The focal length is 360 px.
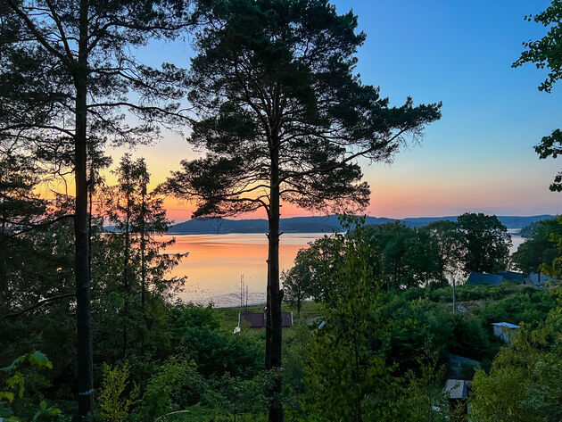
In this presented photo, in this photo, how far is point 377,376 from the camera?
10.2 ft

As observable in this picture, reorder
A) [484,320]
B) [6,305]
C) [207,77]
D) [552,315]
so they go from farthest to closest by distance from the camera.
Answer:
[484,320] > [6,305] > [207,77] > [552,315]

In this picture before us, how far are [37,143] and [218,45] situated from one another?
3.82m

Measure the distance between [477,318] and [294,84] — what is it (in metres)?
15.4

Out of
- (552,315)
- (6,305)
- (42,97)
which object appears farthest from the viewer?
(6,305)

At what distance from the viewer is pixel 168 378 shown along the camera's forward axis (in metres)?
6.12

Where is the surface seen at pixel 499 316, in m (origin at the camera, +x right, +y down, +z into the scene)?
(10.98, 5.30, 18.22)

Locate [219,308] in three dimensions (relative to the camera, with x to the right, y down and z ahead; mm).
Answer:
(-6684, 10637, 39594)

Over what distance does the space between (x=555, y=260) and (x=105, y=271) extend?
1231cm

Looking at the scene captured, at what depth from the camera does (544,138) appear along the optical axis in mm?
7625

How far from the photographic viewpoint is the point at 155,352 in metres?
12.2

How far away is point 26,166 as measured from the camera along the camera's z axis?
598 centimetres

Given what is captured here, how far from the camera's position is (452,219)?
47344mm

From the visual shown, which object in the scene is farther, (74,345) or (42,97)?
(74,345)

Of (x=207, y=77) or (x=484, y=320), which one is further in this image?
(x=484, y=320)

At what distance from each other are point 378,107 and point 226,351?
33.0 feet

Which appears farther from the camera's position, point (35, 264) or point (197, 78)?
point (35, 264)

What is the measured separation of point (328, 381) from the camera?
9.84ft

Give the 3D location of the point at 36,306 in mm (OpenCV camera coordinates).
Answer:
(-3795, 1479, 5609)

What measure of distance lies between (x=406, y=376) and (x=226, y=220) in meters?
6.58

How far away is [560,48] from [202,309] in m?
15.5

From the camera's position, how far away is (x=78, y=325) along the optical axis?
587 cm

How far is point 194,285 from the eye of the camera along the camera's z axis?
147 feet
